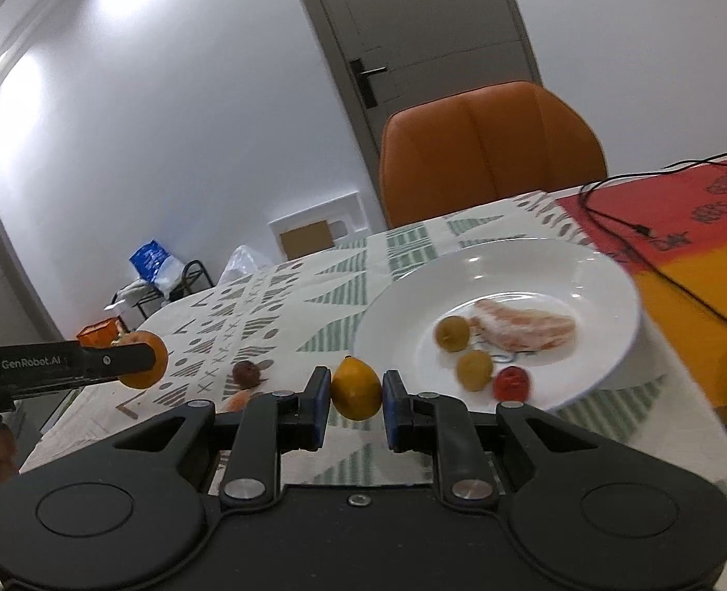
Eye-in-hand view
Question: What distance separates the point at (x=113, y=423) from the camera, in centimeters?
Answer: Along the camera's viewing axis, the point at (x=113, y=423) is 35.1 cm out.

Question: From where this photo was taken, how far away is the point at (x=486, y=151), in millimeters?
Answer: Looking through the camera, the point at (x=486, y=151) is about 748 mm away.

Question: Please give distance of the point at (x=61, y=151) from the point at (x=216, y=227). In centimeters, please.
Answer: The straight-line distance between the point at (x=61, y=151) and the point at (x=216, y=227) is 120.7 cm.

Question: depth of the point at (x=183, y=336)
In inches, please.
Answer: From the lens, the point at (x=183, y=336) is about 19.5 in away.

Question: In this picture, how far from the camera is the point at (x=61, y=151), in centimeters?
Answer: The distance between the lens and the point at (x=61, y=151) is 169.6 cm.

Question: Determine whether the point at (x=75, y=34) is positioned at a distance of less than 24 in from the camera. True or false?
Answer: false

